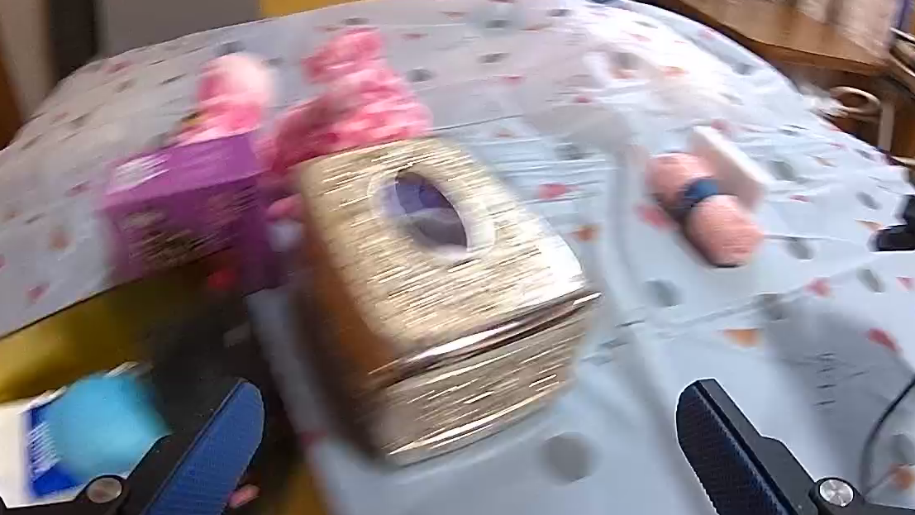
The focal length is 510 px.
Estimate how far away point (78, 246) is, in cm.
37.6
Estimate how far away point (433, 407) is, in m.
0.225
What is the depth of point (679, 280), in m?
0.388
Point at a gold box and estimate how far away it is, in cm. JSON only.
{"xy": [456, 336], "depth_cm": 21.2}
